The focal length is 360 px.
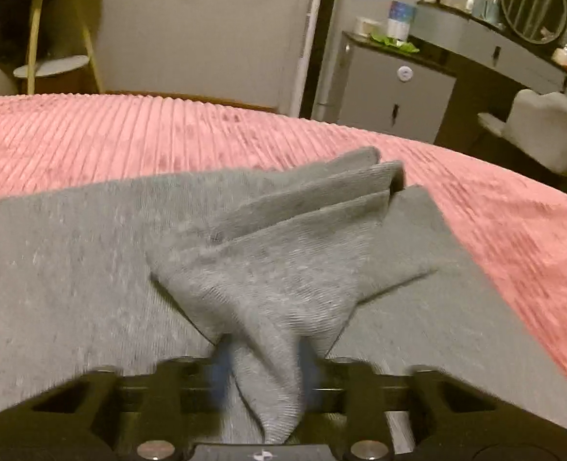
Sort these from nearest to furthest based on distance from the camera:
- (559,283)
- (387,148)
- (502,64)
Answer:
(559,283) → (387,148) → (502,64)

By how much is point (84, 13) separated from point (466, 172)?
2.022 m

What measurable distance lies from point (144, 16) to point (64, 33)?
0.471 meters

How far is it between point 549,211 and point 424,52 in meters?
1.312

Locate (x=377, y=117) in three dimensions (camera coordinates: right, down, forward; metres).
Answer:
(0.392, -0.474, 1.409)

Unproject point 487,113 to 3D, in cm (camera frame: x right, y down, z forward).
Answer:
(90.7, -53.3, 135.7)

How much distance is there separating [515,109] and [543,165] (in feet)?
0.824

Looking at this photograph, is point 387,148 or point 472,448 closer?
point 472,448

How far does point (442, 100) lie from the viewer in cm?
134.3

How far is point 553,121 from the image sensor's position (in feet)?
3.480

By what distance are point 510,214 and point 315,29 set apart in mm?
1402

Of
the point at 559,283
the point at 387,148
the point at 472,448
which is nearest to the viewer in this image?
the point at 472,448

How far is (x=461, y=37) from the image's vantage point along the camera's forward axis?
1.179 m

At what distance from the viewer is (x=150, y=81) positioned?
5.833 ft

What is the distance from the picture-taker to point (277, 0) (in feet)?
5.137

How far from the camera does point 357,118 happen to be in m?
1.427

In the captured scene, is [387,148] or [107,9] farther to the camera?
[107,9]

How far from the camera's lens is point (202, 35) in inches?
65.35

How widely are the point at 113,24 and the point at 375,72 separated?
4.553 feet

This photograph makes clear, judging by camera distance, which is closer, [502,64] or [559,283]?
[559,283]

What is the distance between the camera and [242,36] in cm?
167.7

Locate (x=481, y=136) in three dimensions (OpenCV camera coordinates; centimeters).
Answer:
(89.8, -44.0, 141.3)

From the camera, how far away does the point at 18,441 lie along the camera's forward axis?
44 millimetres
